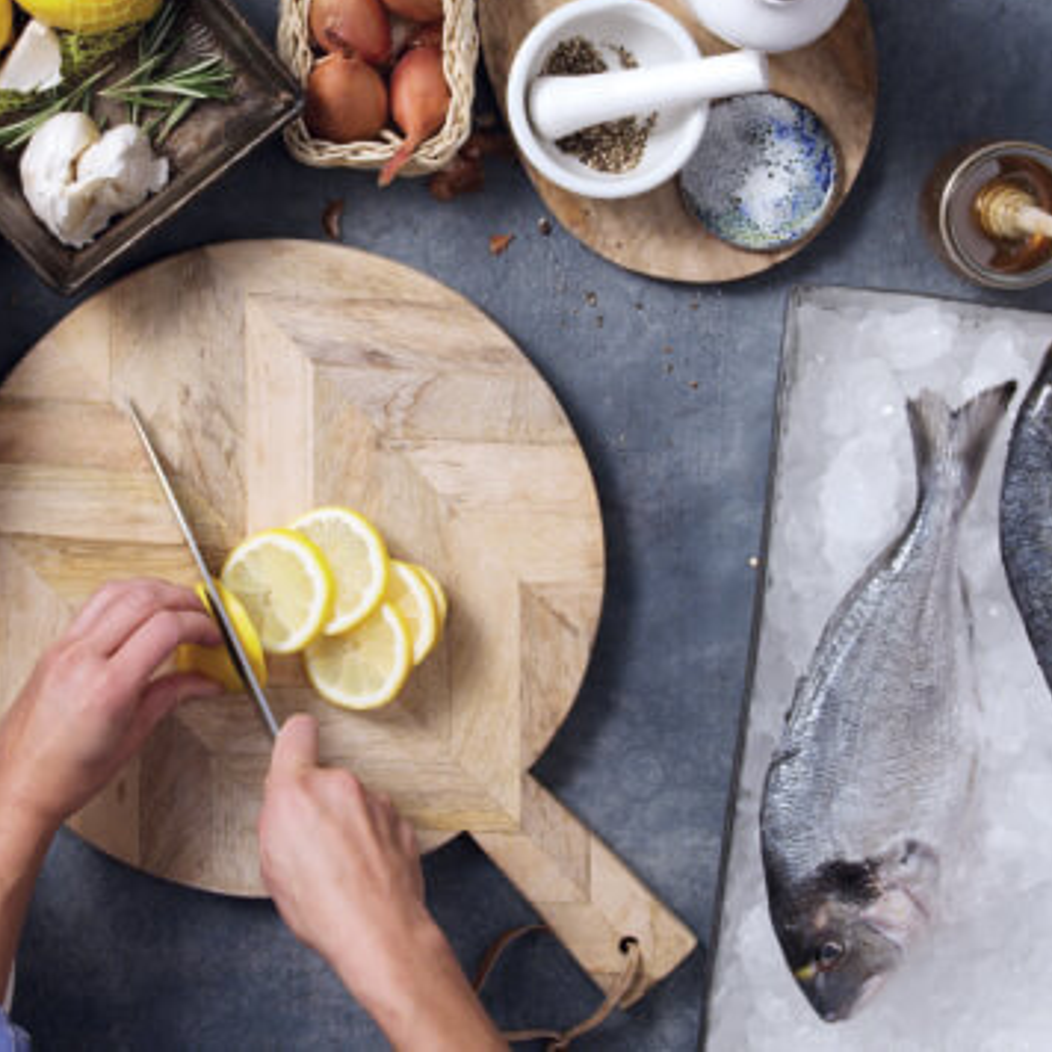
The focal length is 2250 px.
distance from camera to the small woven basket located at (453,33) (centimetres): 117.0
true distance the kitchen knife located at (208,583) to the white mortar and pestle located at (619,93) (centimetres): 33.1
